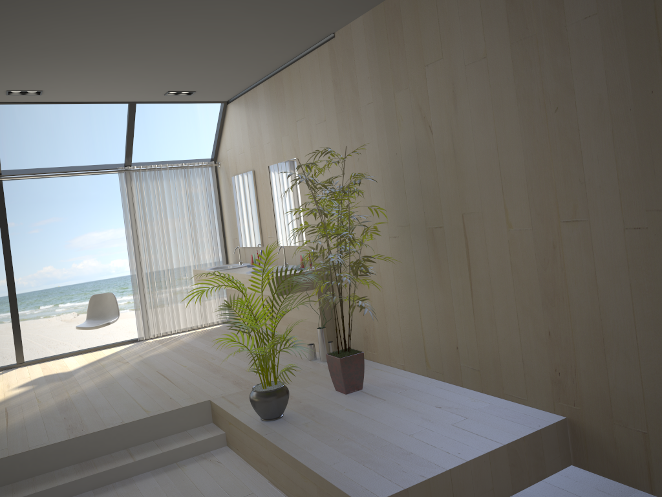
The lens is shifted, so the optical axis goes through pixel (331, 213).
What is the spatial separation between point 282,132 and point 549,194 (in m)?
3.23

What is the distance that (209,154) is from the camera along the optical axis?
677 inches

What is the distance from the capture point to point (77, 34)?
13.4 feet

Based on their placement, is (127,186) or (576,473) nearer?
(576,473)

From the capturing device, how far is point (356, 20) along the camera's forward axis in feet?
14.7

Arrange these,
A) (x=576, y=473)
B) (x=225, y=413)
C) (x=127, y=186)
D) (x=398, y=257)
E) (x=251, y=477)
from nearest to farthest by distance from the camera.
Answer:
1. (x=576, y=473)
2. (x=251, y=477)
3. (x=225, y=413)
4. (x=398, y=257)
5. (x=127, y=186)

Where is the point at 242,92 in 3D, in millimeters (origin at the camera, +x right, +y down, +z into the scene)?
(-1003, -1384, 6502)

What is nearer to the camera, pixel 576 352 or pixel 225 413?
pixel 576 352

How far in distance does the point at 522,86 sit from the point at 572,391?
1695 millimetres

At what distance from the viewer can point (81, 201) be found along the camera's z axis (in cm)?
1607

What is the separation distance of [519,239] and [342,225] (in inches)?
48.0

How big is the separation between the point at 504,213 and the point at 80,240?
1498 cm

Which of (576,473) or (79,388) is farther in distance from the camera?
(79,388)

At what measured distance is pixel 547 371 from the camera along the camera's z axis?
325 centimetres

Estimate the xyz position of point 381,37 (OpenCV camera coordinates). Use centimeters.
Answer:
(37, -131, 423)

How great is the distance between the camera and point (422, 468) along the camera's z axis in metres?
2.77

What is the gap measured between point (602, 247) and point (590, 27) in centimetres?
109

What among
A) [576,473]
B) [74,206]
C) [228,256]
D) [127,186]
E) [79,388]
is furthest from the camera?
[74,206]

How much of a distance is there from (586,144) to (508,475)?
1723mm

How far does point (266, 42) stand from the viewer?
15.7 ft

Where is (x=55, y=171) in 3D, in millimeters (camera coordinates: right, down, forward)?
(-3140, -481, 6517)

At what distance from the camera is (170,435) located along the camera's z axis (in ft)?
13.4

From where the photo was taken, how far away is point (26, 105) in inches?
614
